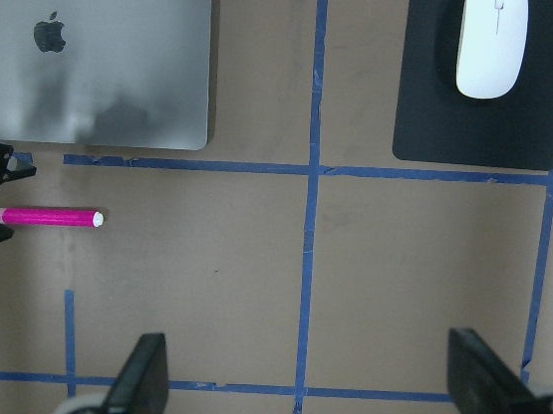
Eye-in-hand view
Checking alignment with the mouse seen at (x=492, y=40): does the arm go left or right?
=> right
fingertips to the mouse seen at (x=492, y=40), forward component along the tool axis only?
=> approx. 278 millimetres
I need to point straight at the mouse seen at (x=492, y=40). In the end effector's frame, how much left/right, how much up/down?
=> right: 189 millimetres and up: 150 millimetres
